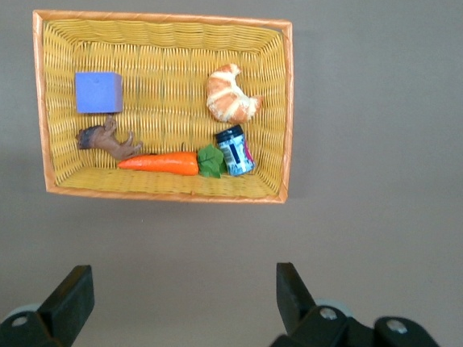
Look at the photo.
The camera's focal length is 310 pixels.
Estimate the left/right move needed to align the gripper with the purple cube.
Left by 15.3cm.
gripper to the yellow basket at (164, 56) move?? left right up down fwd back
Left by 5.7cm / up by 18.3cm / forward by 38.9cm.
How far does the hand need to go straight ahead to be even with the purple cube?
33.3cm.
